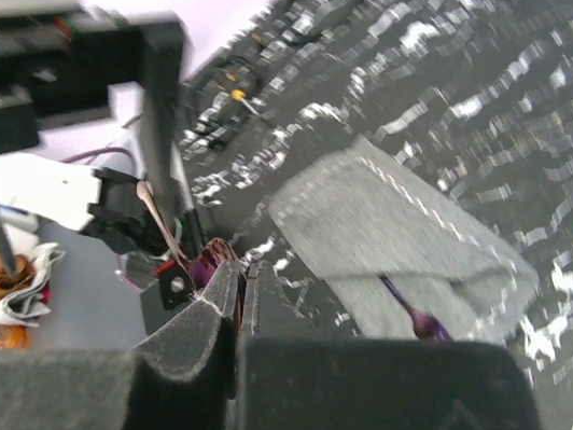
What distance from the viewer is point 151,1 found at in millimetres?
678

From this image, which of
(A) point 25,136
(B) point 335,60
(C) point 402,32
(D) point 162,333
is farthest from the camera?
(B) point 335,60

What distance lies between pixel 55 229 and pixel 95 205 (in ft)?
1.32

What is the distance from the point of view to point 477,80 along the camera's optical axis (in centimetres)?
47.7

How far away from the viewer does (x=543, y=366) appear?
358mm

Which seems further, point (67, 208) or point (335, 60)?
point (335, 60)

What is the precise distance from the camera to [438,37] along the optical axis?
0.52 metres

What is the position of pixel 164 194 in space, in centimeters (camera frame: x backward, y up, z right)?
(-28.4, 1.3, -7.5)

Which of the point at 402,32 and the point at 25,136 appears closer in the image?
the point at 25,136

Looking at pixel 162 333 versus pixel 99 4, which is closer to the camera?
pixel 162 333

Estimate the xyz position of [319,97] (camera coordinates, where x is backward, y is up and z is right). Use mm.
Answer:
(-596, 149, 41)

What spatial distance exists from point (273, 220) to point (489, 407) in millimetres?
535

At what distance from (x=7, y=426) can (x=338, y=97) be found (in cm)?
57.5

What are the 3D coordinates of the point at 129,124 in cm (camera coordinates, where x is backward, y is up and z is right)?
(-83.4, 16.4, -28.4)

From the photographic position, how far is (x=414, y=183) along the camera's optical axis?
474mm

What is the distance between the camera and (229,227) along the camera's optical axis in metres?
0.60

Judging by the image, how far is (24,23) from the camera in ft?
0.71

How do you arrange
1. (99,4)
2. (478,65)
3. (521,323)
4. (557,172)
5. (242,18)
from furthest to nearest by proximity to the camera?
1. (242,18)
2. (99,4)
3. (478,65)
4. (557,172)
5. (521,323)

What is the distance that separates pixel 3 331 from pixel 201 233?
0.40 meters

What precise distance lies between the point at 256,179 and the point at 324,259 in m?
0.18

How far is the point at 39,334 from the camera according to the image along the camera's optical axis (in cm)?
76.7

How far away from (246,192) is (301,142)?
0.315 ft

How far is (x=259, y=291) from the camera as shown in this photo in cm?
11.1
